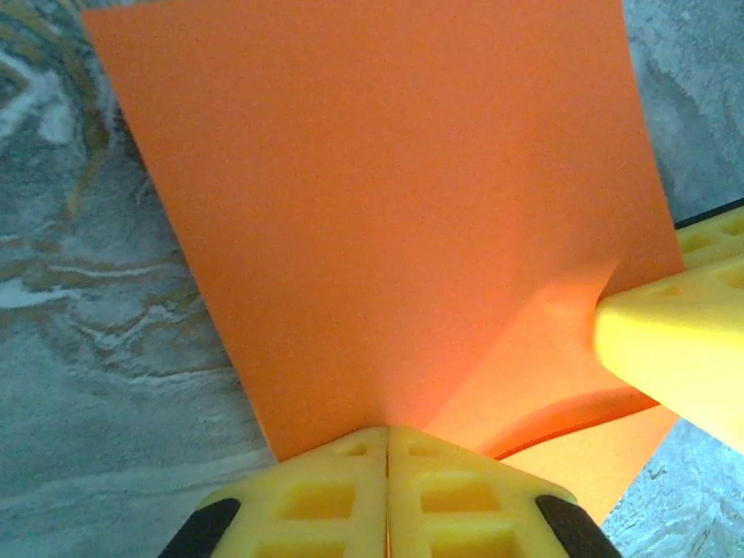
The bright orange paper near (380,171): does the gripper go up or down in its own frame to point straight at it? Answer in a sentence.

It's up.

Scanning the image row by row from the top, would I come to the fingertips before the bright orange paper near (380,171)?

No.

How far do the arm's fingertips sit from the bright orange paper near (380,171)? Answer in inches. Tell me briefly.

2.2 inches from the fingertips.

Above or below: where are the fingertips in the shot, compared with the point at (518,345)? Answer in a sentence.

In the shot, the fingertips are below the point at (518,345).

